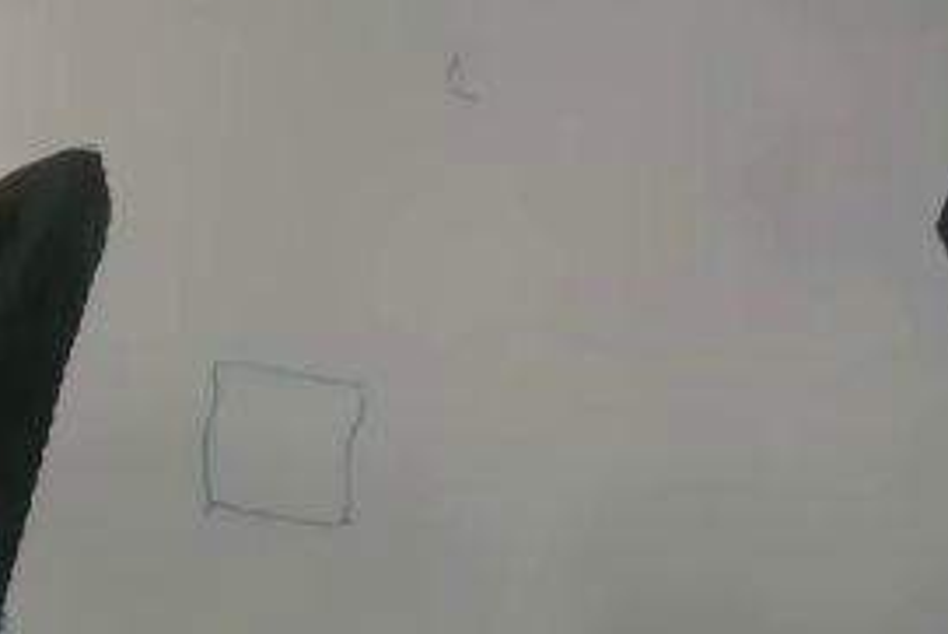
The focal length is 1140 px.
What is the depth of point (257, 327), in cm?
38.3
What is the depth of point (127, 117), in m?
0.39
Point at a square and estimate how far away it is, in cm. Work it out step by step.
Pixel: (285, 422)
Edge pixels: (204, 433), (352, 455)
Size in the image = sqrt((352 - 204)**2 + (455 - 433)**2) = 150 px
True size ~ 5.0 cm
Distance from the camera = focal length * true size / size in the image = 1140 * 5.0 / 150 = 38.0 cm
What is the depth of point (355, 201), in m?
0.39
